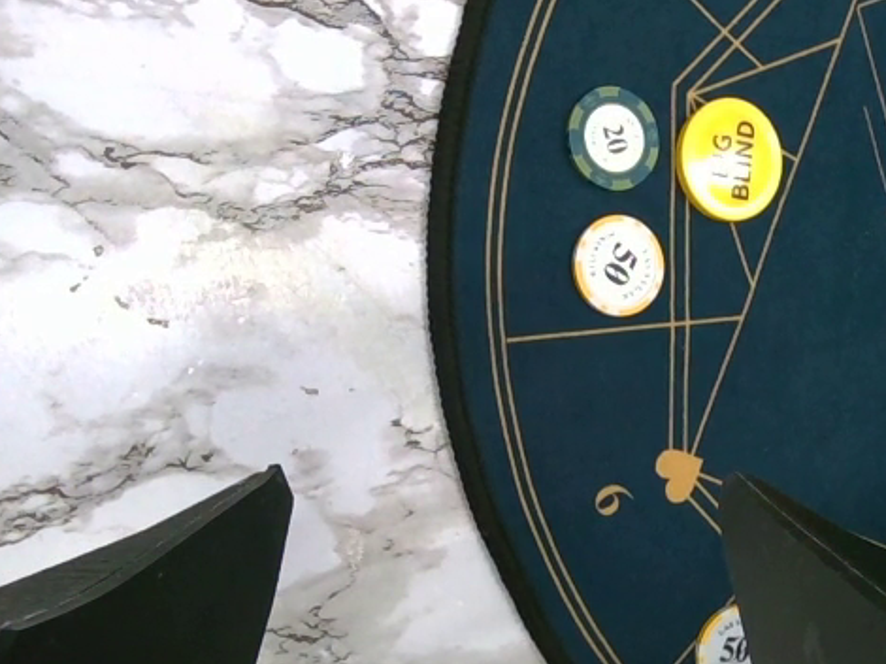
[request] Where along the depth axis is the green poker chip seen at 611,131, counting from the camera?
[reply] 29.1 cm.
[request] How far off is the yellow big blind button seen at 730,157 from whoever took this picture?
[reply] The depth is 30.8 cm.
